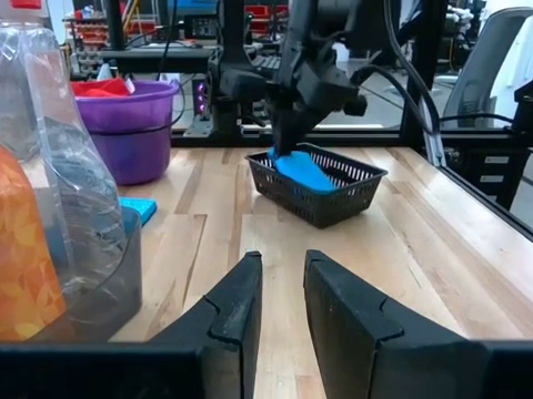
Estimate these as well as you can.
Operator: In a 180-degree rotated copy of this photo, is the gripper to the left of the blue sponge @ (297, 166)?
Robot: No
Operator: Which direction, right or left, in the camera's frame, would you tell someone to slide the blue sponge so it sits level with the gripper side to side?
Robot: Left
